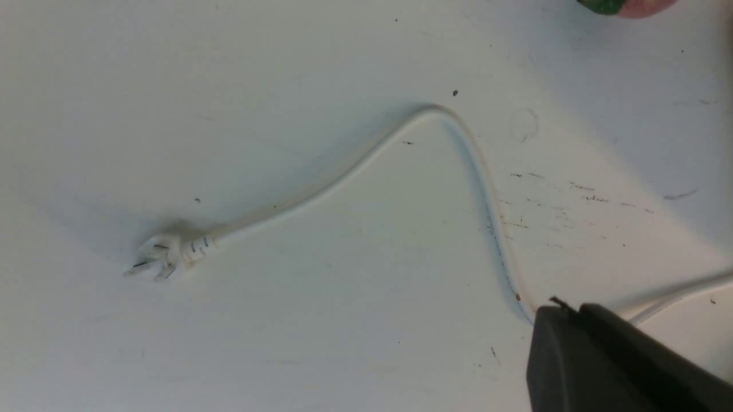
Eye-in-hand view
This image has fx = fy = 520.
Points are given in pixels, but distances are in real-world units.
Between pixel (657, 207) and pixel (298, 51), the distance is 272 mm.
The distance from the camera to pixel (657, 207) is 366 mm.
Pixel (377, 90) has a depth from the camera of 349 mm.
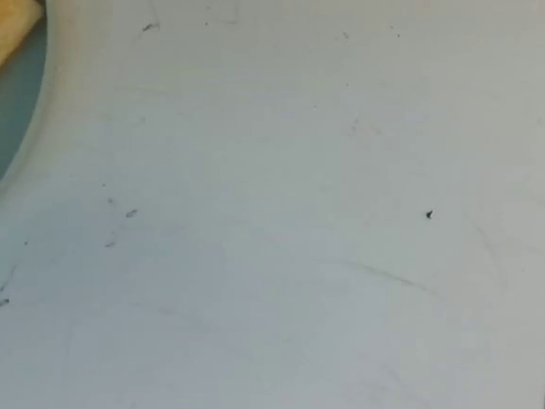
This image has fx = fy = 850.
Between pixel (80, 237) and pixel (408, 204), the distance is 119 mm.
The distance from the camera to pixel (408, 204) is 291 mm.
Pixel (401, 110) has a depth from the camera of 296 mm.
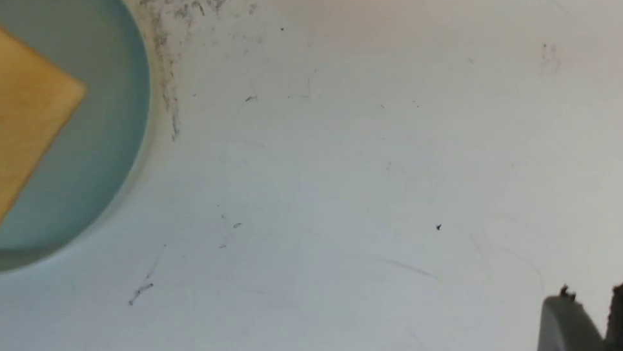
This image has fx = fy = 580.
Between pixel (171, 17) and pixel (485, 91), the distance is 185 mm.
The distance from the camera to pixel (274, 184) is 316 mm.
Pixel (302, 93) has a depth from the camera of 323 mm.
